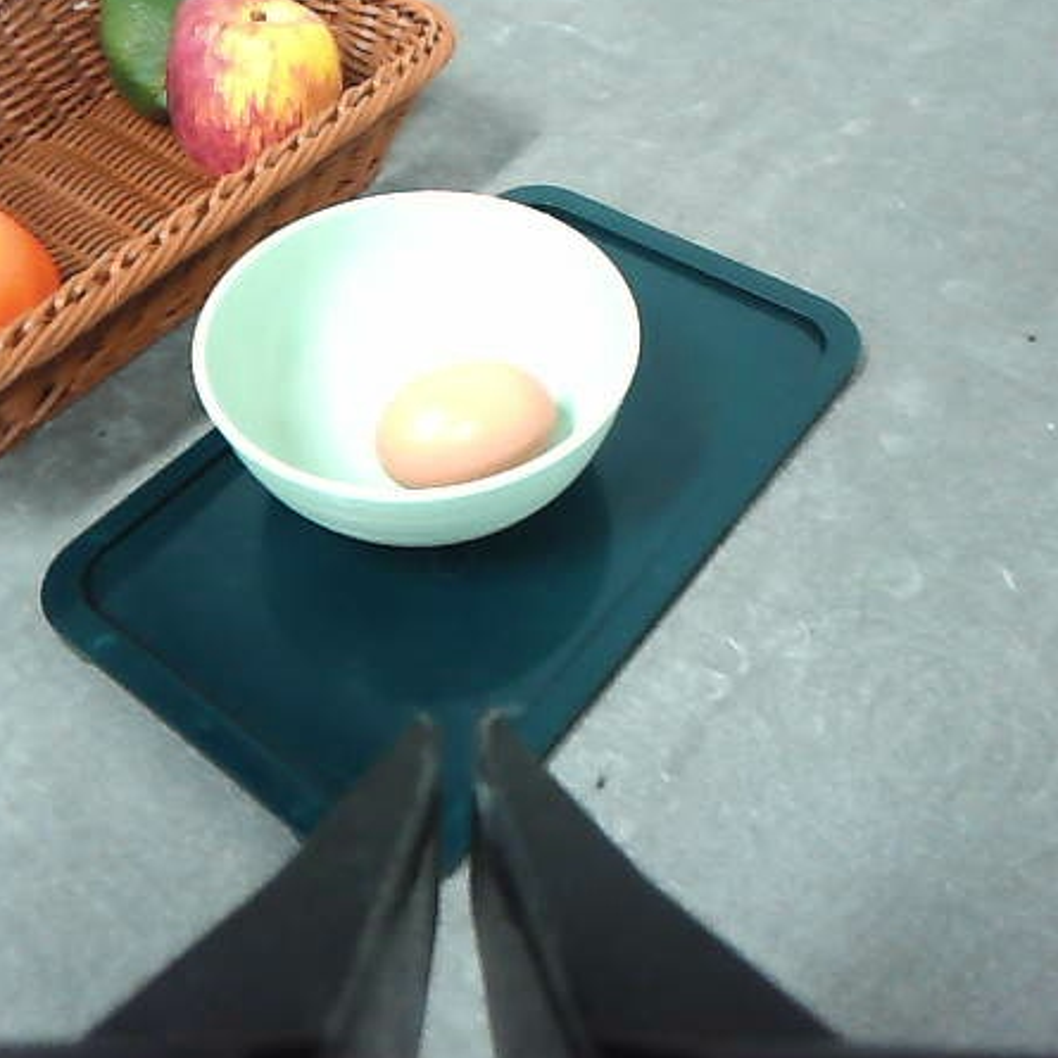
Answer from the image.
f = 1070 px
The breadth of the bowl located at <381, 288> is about 5.0 in.
